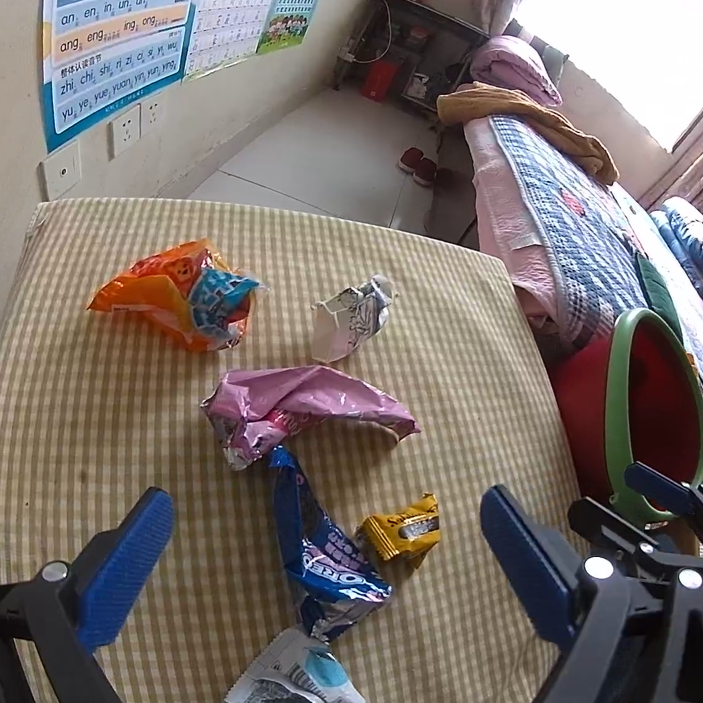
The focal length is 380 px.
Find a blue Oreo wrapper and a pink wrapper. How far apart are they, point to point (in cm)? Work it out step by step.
Blue Oreo wrapper: pixel (336, 584), depth ≈ 18.8 cm
Pink wrapper: pixel (254, 409), depth ≈ 23.5 cm
Difference in the image plane ≈ 10.7 cm
Depth difference = 23.5 − 18.8 = 4.7 cm
Total distance = √(difference in the image plane² + depth difference²) = √(10.7² + 4.7²) = 11.7 cm
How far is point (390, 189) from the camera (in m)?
1.292
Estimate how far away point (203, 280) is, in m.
0.228
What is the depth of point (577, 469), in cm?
34.2
